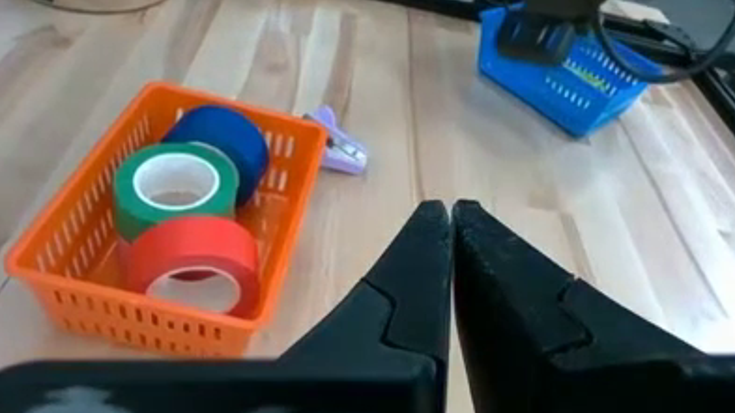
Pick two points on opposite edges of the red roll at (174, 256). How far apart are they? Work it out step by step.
Physical size ≈ 6.0 cm
Edge pixels: (129, 248), (256, 272)
Size in pixels = √((256 - 129)² + (272 - 248)²) = 129 px
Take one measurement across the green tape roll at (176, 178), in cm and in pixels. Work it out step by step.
Physical size ≈ 6.0 cm
Edge pixels: (117, 200), (234, 170)
Size in pixels = √((234 - 117)² + (200 - 170)²) = 121 px
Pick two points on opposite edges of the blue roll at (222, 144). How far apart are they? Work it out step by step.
Physical size ≈ 5.7 cm
Edge pixels: (185, 112), (260, 176)
Size in pixels = √((260 - 185)² + (176 - 112)²) = 99 px
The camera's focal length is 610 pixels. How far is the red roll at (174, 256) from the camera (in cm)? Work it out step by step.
Depth = focal length × physical size / size in pixels = 610 × 6.0 / 129 = 28.4 cm
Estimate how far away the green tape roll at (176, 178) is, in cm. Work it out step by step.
Depth = focal length × physical size / size in pixels = 610 × 6.0 / 121 = 30.2 cm
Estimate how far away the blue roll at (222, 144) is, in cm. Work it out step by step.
Depth = focal length × physical size / size in pixels = 610 × 5.7 / 99 = 35.1 cm
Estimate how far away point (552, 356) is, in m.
0.06
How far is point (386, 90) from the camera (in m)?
0.53
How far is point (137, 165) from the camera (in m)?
0.31
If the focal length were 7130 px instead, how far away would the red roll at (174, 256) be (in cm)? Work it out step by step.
Depth = focal length × physical size / size in pixels = 7130 × 6.0 / 129 = 331.6 cm
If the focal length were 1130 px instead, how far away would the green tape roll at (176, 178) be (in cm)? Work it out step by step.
Depth = focal length × physical size / size in pixels = 1130 × 6.0 / 121 = 56.0 cm
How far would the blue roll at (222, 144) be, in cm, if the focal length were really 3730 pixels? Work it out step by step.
Depth = focal length × physical size / size in pixels = 3730 × 5.7 / 99 = 214.8 cm
